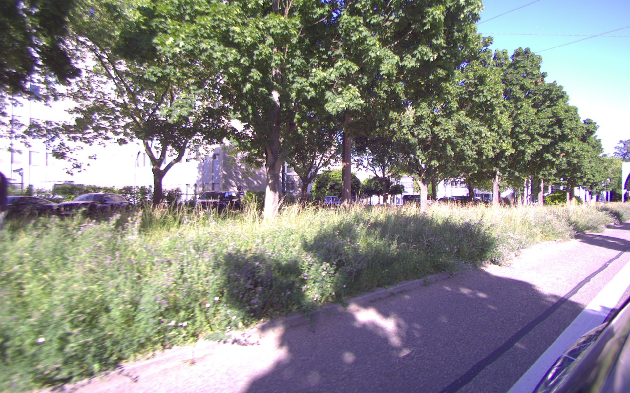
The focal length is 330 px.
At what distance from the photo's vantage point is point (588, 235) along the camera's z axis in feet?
41.1

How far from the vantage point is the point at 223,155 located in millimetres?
34924

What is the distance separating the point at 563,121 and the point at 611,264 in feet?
75.8

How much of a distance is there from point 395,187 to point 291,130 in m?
43.2

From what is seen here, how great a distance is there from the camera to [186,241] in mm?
4915

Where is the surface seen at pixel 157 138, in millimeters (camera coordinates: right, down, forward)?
(-5560, -1885, 11773)

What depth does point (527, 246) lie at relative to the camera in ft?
29.1

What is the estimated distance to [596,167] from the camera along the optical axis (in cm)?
4075

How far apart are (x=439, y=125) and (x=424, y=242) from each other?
42.0ft

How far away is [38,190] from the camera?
24.2 meters

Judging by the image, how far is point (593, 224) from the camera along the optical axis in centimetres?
1291

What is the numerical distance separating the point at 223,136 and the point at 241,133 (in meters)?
0.76

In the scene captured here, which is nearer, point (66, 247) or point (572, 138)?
point (66, 247)

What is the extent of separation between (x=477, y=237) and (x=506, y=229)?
8.25ft

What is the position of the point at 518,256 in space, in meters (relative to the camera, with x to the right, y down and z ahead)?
(5.10, 1.51, 7.99)

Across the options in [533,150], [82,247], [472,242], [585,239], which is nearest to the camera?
[82,247]

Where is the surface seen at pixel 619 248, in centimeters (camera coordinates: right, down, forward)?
(904, 157, 952)

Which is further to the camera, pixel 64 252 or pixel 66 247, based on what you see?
pixel 66 247

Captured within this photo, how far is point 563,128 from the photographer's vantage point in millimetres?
24621

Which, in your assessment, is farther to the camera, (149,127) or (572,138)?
(572,138)

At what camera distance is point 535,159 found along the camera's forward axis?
1201 inches

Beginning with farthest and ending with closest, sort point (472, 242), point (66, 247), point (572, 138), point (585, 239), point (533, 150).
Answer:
point (572, 138) → point (533, 150) → point (585, 239) → point (472, 242) → point (66, 247)

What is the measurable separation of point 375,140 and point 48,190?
24.3 meters
